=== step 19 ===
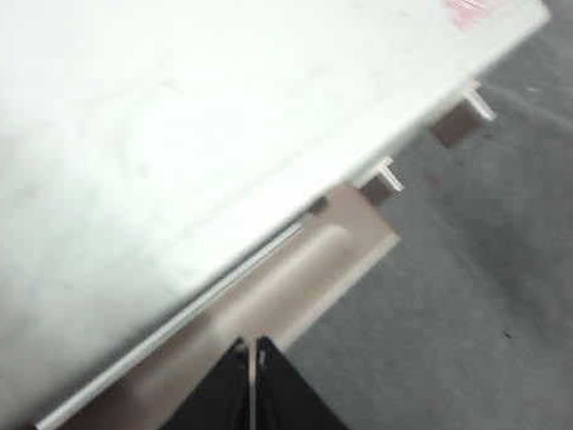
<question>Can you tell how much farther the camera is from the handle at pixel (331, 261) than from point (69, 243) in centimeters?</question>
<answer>4.3 centimetres</answer>
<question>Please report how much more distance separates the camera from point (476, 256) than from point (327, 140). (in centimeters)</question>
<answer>29.5 centimetres</answer>
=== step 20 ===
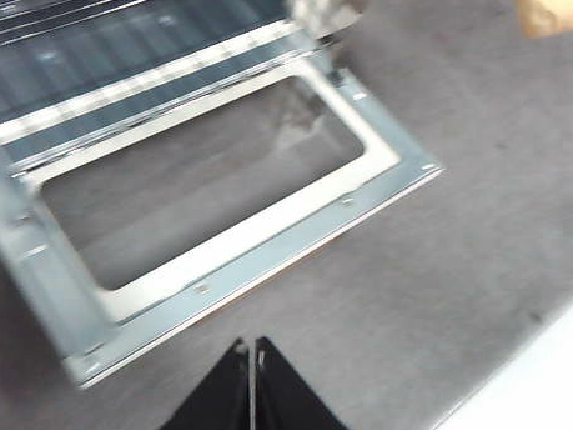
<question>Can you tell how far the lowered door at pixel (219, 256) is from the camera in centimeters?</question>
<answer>34.9 centimetres</answer>
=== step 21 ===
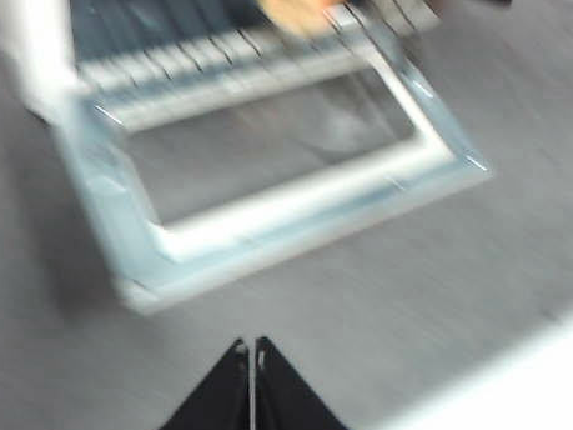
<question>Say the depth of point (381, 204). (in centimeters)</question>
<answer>40.4 centimetres</answer>
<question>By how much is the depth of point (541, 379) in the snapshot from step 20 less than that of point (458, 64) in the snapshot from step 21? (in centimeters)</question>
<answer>15.6 centimetres</answer>
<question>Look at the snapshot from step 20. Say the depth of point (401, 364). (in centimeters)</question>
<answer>38.8 centimetres</answer>
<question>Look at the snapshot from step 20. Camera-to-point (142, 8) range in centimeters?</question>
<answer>42.3 centimetres</answer>
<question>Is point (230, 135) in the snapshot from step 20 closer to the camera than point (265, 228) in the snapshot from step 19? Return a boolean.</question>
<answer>false</answer>
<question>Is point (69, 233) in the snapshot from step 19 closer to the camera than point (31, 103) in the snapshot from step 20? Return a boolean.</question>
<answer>true</answer>
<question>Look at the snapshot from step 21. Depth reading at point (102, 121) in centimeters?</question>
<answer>38.0 centimetres</answer>
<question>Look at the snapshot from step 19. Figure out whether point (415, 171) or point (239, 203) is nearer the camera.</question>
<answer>point (239, 203)</answer>
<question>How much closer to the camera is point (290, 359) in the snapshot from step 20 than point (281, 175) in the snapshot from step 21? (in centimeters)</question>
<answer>7.6 centimetres</answer>
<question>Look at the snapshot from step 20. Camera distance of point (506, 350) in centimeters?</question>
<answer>41.2 centimetres</answer>
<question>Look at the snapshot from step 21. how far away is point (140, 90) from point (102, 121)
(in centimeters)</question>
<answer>4.2 centimetres</answer>
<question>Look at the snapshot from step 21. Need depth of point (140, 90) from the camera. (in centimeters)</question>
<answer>40.5 centimetres</answer>
